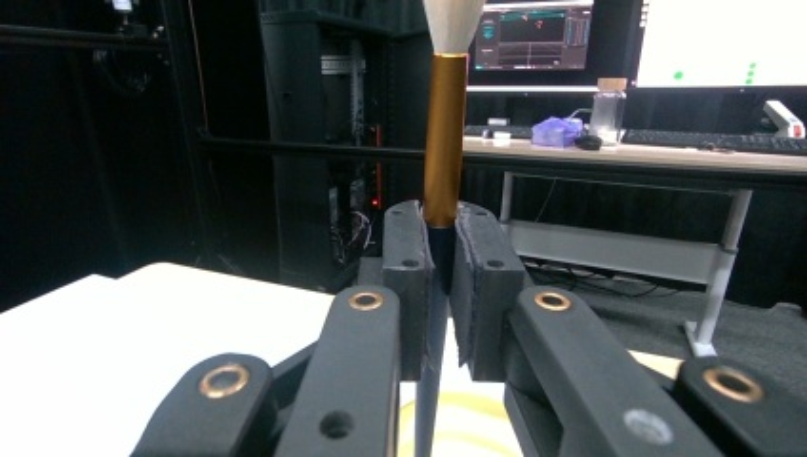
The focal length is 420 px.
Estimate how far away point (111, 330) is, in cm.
45.9
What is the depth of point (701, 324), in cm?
146.2
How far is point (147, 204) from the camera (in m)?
1.402
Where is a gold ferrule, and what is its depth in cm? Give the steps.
Position in the image: (450, 63)
Opposite edges: (439, 227), (450, 54)
Span in the image = sqrt((450 - 439)**2 + (227 - 54)**2) = 173 px
Actual span ~ 4.0 cm
Distance = focal length * actual span / span in the image = 420 * 4.0 / 173 = 9.7 cm
